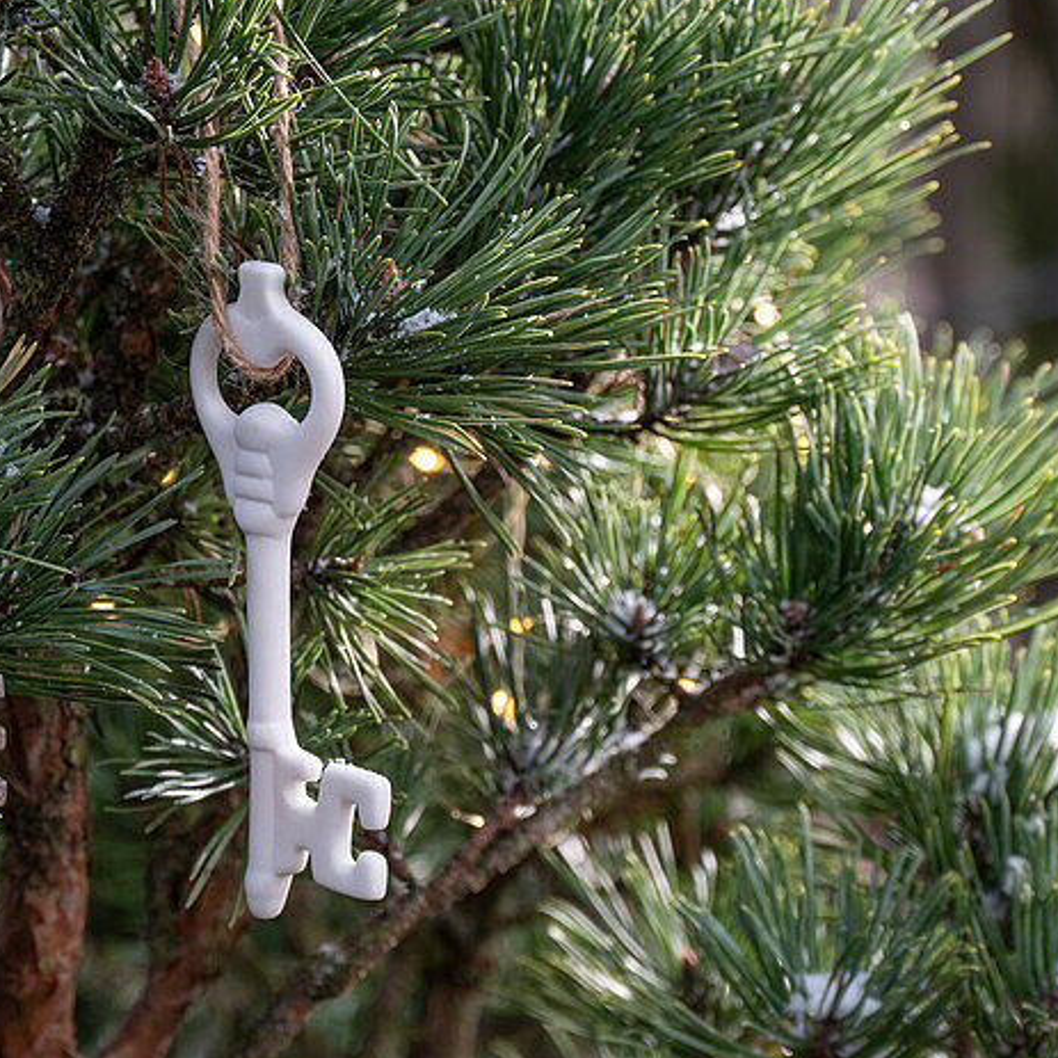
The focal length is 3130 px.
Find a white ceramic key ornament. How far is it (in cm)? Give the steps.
Position in the image: (270, 524)
Opposite edges: (250, 261), (275, 917)
Apparent size = sqrt((275 - 250)^2 + (917 - 261)^2) = 656 px
Real size: about 12.5 cm
Distance from the camera = focal length * real size / apparent size = 3130 * 12.5 / 656 = 59.6 cm
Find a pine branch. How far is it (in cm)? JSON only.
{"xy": [455, 887], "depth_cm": 69.3}
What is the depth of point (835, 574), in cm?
67.7
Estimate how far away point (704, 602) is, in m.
0.702
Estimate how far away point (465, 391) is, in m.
0.615
